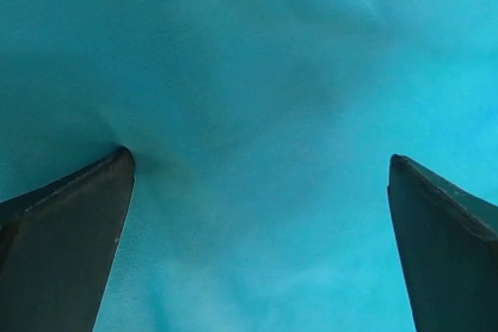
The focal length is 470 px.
The along-axis distance from the fingertips to the teal cloth at column 272, row 5 works out to 35 millimeters.
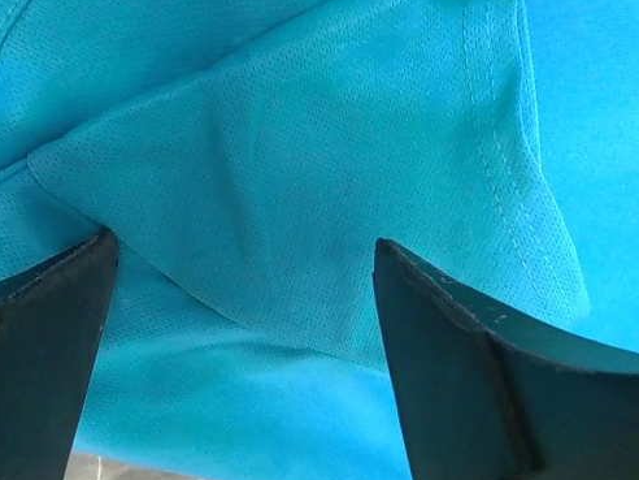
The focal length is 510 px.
The along-axis distance from the fingertips to the teal cloth at column 260, row 73 works out to 27 millimeters.
